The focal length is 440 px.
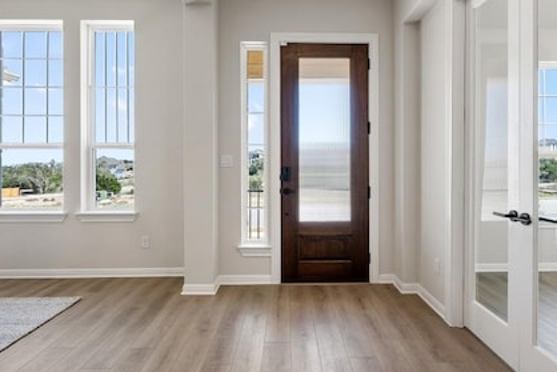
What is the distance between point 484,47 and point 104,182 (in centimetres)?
382

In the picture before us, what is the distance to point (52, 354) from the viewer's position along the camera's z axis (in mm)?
2817

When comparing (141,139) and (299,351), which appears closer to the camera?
(299,351)

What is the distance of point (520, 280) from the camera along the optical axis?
2.35 m

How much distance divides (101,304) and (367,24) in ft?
11.6

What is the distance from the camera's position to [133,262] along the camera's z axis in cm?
461

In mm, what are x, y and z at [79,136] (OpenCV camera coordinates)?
(-2036, -511, 4526)

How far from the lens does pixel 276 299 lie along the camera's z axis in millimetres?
3845

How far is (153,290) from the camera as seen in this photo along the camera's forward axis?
4146 mm

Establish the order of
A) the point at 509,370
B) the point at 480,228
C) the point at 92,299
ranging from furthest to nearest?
the point at 92,299
the point at 480,228
the point at 509,370

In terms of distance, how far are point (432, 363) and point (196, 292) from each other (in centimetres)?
219

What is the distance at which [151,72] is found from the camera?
4499 millimetres

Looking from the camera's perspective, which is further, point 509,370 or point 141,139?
point 141,139

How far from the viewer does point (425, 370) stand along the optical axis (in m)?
2.47

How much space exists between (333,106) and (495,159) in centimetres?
189

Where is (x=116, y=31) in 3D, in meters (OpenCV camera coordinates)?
(-1.72, -1.65, 4.64)

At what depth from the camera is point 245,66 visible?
4369mm

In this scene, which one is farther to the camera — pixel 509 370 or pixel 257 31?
pixel 257 31

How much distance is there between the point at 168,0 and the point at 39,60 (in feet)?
5.04

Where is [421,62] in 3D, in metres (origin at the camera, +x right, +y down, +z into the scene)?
(1.32, -1.14, 3.90)

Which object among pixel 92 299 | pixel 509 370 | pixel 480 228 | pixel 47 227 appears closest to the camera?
pixel 509 370

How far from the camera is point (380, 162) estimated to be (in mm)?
4265

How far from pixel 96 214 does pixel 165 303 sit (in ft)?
4.57
